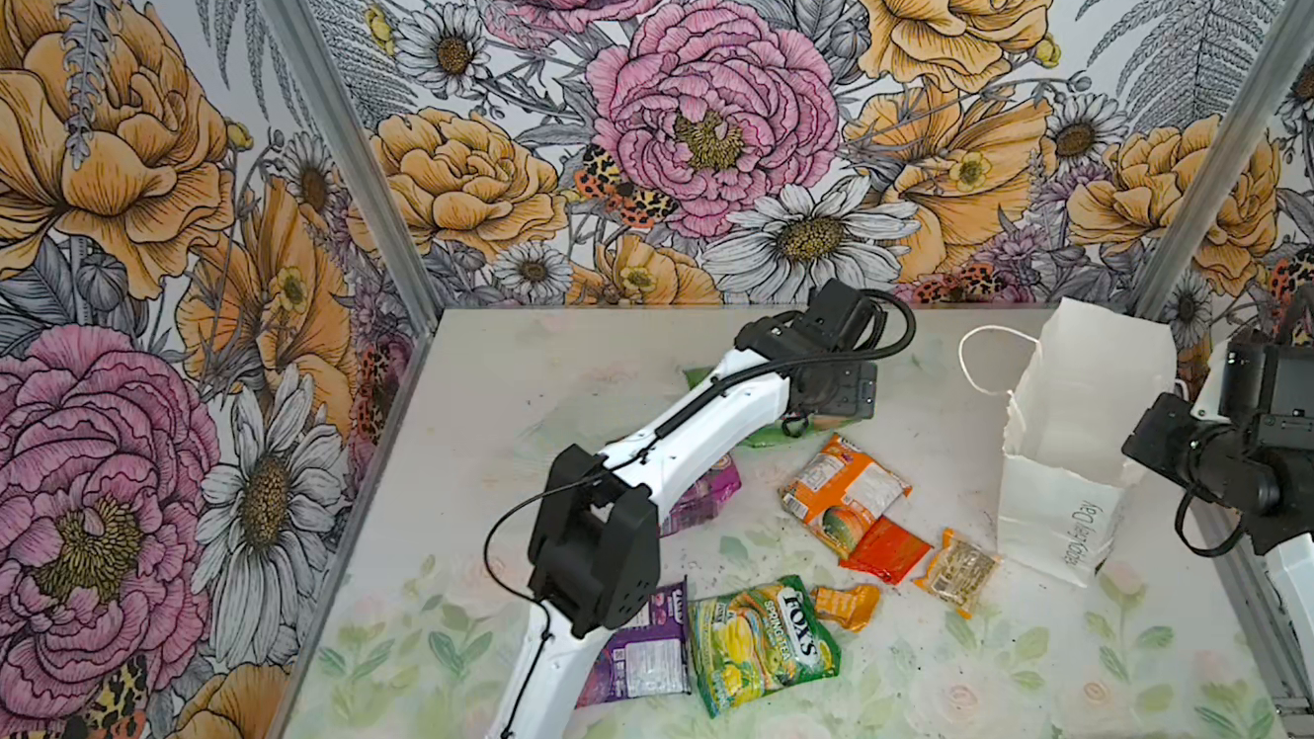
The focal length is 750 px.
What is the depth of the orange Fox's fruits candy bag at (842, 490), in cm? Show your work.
True size ~ 11.9 cm
Opposite edges: (810, 458), (875, 522)
Apparent size = sqrt((875 - 810)**2 + (522 - 458)**2) = 91 px
Depth = focal length * true size / apparent size = 750 * 11.9 / 91 = 98.1 cm
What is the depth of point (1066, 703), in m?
0.847
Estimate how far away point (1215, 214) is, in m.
1.095
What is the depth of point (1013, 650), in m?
0.884
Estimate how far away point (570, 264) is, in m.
1.193
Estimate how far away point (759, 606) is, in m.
0.882
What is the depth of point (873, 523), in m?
0.965
